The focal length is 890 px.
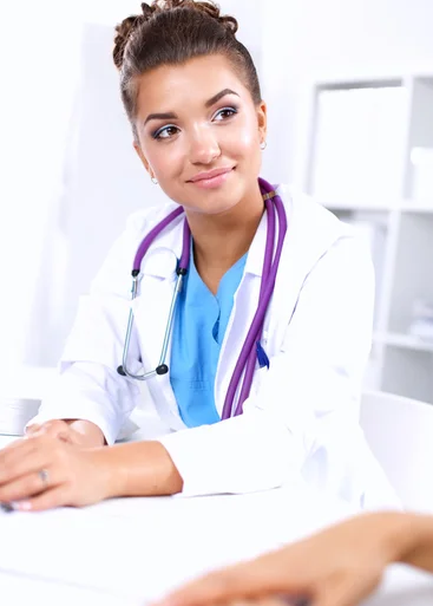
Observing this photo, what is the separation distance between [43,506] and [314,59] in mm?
3543

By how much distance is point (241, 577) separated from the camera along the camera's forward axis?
2.14 ft

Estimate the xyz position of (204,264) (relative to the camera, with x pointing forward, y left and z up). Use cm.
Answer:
(156, 2, 7)

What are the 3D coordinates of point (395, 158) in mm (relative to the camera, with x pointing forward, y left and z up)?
(3081, -621, 499)

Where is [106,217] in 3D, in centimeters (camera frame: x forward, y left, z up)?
(354, 44, 34)

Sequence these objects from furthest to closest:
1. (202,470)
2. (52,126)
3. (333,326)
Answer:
(52,126)
(333,326)
(202,470)

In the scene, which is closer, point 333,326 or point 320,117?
point 333,326

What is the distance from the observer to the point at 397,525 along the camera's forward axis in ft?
2.35

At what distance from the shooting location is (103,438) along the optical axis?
4.20ft

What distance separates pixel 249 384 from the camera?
52.3 inches

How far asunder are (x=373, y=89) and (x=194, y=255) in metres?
1.83

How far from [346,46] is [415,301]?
1.47m

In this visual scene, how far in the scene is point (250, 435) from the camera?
1.10m

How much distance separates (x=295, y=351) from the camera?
1.21 meters

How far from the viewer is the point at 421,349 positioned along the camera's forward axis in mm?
3092

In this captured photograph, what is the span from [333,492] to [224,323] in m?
0.33

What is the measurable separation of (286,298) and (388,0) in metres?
2.85

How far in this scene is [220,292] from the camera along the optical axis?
149cm

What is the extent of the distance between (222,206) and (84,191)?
216 centimetres

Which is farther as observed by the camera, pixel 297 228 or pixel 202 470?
pixel 297 228

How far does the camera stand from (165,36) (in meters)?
1.38

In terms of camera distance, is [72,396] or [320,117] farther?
[320,117]

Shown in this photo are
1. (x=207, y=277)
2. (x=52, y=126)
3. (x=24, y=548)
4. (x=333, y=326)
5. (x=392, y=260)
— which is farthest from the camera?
(x=52, y=126)
